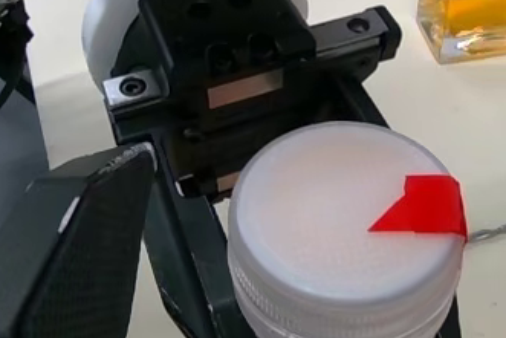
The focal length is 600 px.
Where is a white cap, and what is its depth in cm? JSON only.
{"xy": [346, 233], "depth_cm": 9.9}
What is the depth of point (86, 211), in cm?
7.2
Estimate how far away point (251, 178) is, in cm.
10.8
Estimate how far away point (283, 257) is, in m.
0.095
